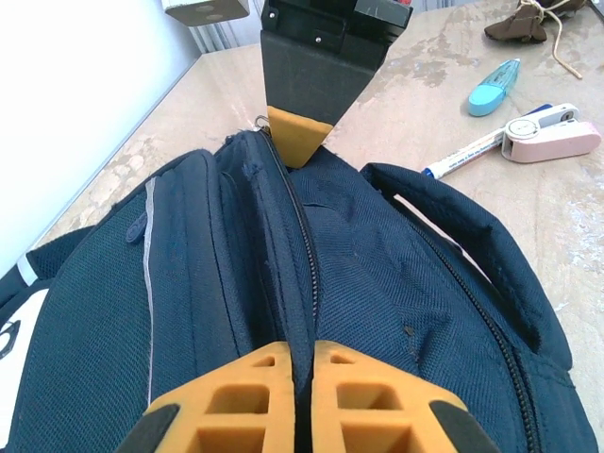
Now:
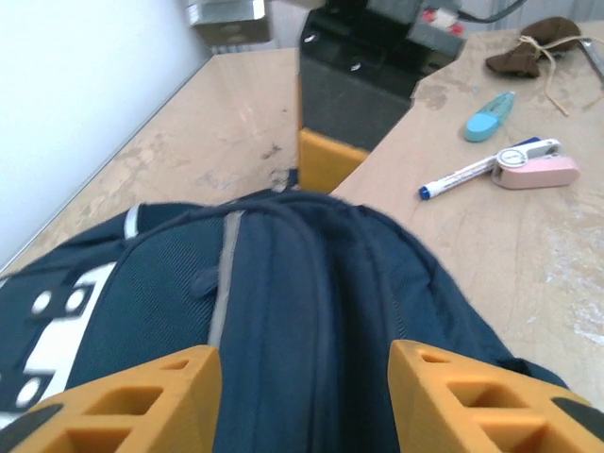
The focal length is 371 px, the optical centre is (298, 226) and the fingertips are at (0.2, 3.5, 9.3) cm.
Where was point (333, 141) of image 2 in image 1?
[299, 115]
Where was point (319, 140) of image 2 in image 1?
[285, 115]
